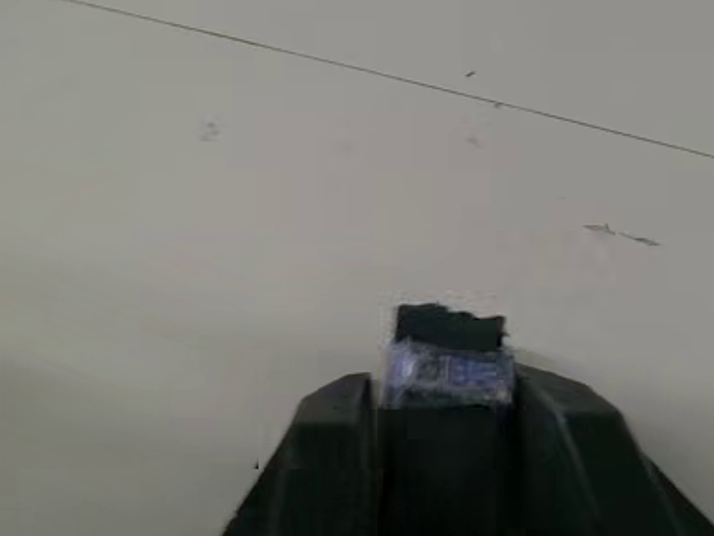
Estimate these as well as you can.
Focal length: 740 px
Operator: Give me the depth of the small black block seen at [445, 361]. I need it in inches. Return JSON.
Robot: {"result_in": 3.6}
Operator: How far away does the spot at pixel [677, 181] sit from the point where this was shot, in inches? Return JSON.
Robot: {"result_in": 5.4}
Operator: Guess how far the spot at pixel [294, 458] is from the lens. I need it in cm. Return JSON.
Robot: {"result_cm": 7.1}
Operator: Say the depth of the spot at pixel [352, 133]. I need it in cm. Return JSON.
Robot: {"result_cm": 14.5}
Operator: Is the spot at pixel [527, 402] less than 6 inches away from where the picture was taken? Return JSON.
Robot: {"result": true}
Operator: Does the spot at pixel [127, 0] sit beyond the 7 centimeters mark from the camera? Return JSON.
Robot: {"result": true}
